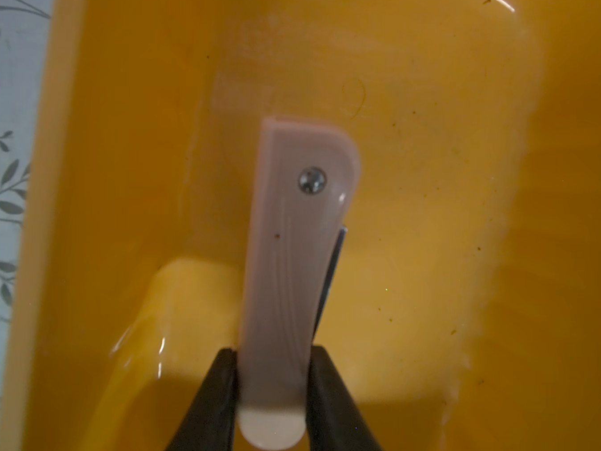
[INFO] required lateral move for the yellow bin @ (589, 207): right
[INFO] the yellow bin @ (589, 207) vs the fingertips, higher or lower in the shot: higher
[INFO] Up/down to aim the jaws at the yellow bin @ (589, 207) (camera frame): up
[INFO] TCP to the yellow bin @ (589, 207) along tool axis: 2.5 cm
